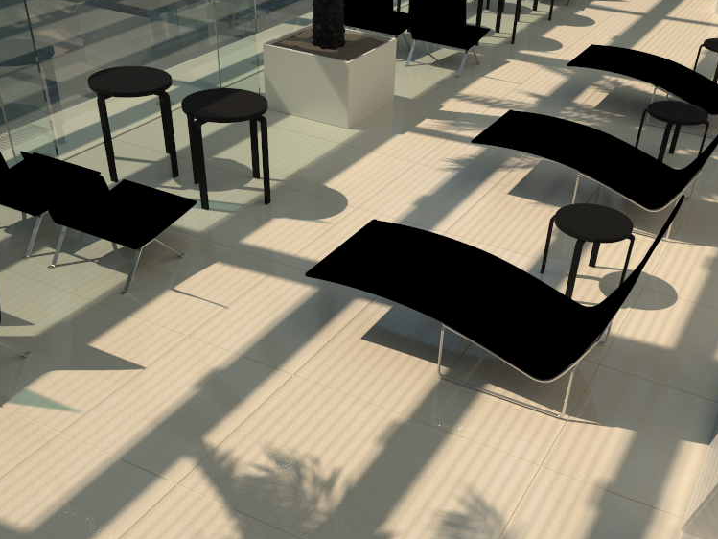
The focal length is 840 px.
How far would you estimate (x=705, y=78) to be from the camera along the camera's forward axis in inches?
379

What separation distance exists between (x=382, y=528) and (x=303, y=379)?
1.34m

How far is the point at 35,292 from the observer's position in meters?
5.97

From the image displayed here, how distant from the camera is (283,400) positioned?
499 cm

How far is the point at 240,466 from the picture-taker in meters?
4.48

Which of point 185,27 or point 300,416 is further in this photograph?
point 185,27

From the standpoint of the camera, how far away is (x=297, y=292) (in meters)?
6.07

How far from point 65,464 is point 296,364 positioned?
1.53 m

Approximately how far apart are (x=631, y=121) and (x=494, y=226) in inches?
124

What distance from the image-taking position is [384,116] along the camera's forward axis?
918 centimetres

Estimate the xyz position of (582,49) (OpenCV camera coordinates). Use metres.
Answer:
(2.94, -2.84, 11.57)

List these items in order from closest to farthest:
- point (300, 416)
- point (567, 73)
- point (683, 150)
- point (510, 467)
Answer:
point (510, 467) → point (300, 416) → point (683, 150) → point (567, 73)

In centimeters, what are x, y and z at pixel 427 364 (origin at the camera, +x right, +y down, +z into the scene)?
(44, 61, 535)

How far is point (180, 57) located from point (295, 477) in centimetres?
578

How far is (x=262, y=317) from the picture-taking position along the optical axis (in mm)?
5773

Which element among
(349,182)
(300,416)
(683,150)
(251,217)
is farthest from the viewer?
(683,150)

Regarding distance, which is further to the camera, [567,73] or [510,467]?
[567,73]

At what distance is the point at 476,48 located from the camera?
450 inches

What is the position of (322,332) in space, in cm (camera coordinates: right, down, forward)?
(-24, 42, 564)

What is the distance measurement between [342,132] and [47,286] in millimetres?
3677

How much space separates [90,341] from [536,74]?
7.00 m

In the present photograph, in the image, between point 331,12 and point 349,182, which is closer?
point 349,182

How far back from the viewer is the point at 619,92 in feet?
33.2
